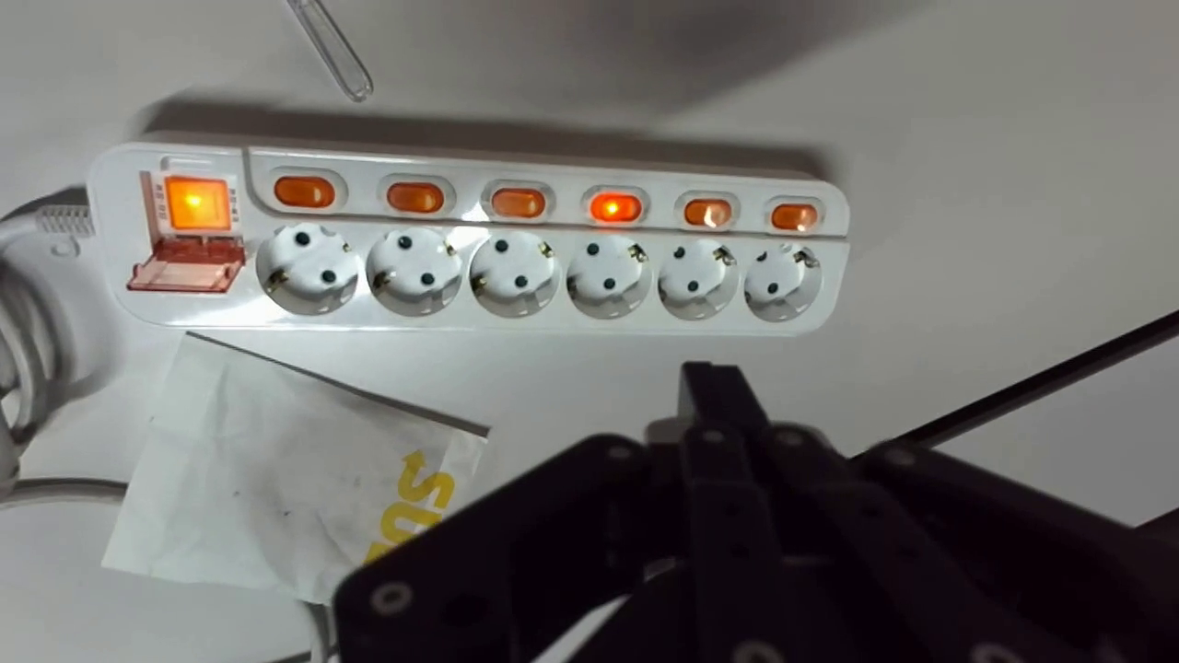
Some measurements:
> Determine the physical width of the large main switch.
Maybe 22mm.
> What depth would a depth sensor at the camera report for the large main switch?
That's 259mm.
